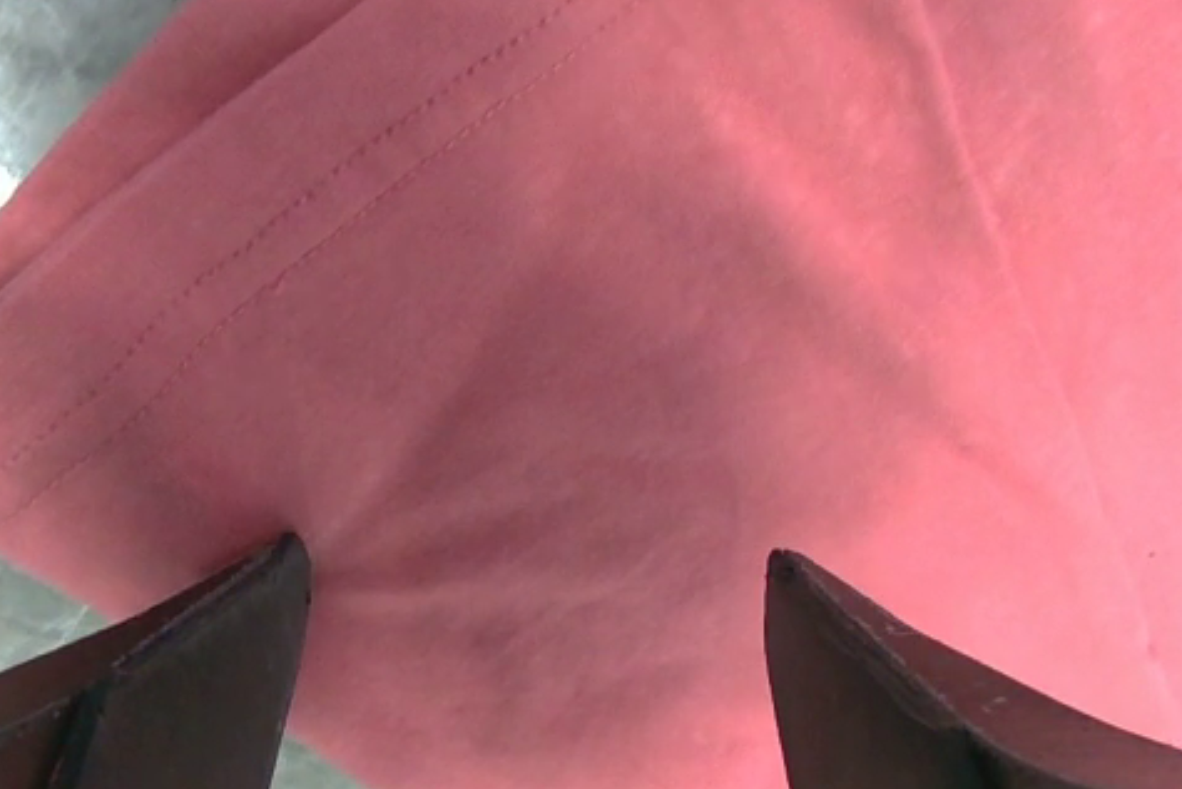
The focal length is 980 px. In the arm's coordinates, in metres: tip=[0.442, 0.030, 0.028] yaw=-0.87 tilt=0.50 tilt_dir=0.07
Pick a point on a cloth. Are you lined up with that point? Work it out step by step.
Cloth: at (583, 227)
Spot straight below the gripper: (510, 520)
Offset right in the image ≈ 0.012 m
Offset up in the image ≈ 0.049 m
Image right, in the arm's axes = (cos(yaw), sin(yaw)) = (cos(-0.87), sin(-0.87)) = (0.645, -0.764)
Image up, in the arm's axes = (-sin(yaw), cos(yaw)) = (0.764, 0.645)
Move = offset right × image right + offset up × image up = 0.012 × (0.645, -0.764) + 0.049 × (0.764, 0.645) = (0.045, 0.022) m
New position = tip + move = (0.442, 0.030) + (0.045, 0.022) = (0.487, 0.052) m
Length of the move = √(0.045² + 0.022²) = 0.050 m
Lined up (within 0.02 m)? 0.050 ≥ 0.02, so no
